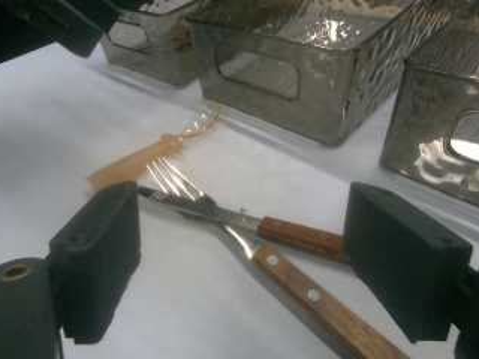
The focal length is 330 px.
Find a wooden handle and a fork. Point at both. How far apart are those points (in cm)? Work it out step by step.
Wooden handle: pixel (358, 337), depth ≈ 14.2 cm
Fork: pixel (330, 314), depth ≈ 15.0 cm
Gap in the image plane ≈ 1.2 cm
Depth gap = 15.0 - 14.2 = 0.8 cm
Total distance = √(gap in the image plane² + depth gap²) = √(1.2² + 0.8²) = 1.4 cm
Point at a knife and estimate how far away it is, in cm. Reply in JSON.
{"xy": [310, 240], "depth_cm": 18.3}
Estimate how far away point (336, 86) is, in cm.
21.3
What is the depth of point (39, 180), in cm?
27.2
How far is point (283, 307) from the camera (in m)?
0.17
